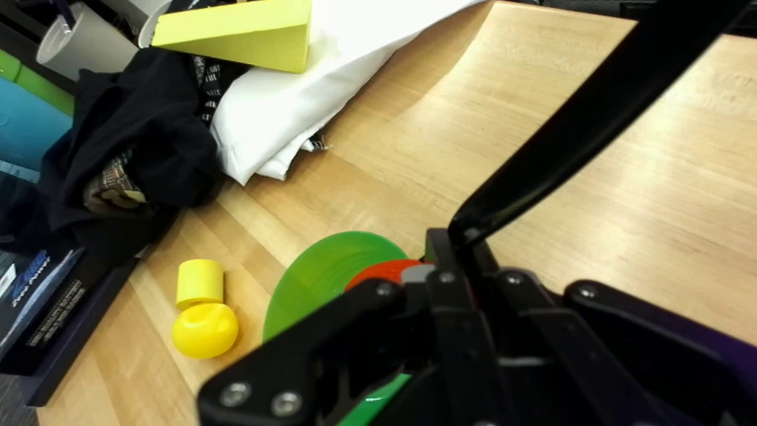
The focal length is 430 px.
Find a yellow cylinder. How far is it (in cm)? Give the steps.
Position in the image: (201, 271)
Endpoints: (199, 259), (199, 303)
Span in the image = 303 - 259 = 44 px
True span ≈ 3.9 cm
Depth = focal length × true span / span in the image = 430 × 3.9 / 44 = 38.1 cm
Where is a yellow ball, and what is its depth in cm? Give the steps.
Position in the image: (206, 326)
Endpoints: (205, 303), (205, 358)
Span in the image = 358 - 303 = 55 px
True span ≈ 4.2 cm
Depth = focal length × true span / span in the image = 430 × 4.2 / 55 = 32.8 cm
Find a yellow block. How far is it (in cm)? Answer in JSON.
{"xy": [253, 33], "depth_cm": 39.1}
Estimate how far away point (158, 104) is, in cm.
41.5
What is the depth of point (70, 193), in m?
0.411
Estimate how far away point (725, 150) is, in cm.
23.8
